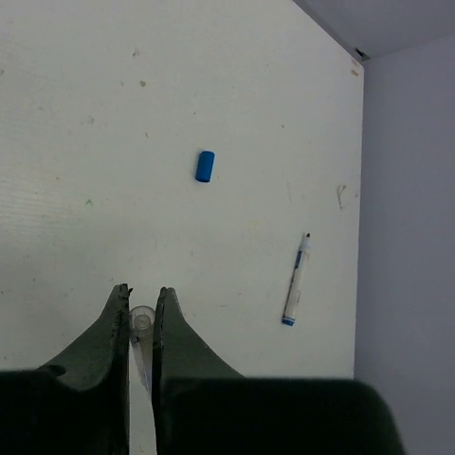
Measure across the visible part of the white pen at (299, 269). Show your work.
Actual size ≈ 13.8 cm
Edges: (287, 324), (308, 233)
Size in the image = √((308 - 287)² + (324 - 233)²) = 93 px
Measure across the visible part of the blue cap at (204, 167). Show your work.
Actual size ≈ 3.2 cm
Edges: (202, 181), (208, 151)
Size in the image = √((208 - 202)² + (181 - 151)²) = 31 px
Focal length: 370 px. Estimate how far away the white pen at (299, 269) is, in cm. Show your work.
Depth = focal length × actual size / size in the image = 370 × 13.8 / 93 = 54.9 cm
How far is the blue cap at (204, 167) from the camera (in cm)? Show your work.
Depth = focal length × actual size / size in the image = 370 × 3.2 / 31 = 38.2 cm
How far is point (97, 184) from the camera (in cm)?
31.2
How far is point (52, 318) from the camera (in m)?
0.286
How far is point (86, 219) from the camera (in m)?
0.306
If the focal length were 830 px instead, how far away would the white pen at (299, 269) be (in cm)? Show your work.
Depth = focal length × actual size / size in the image = 830 × 13.8 / 93 = 123.2 cm
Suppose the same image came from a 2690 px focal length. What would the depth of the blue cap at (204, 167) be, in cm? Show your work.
Depth = focal length × actual size / size in the image = 2690 × 3.2 / 31 = 277.7 cm
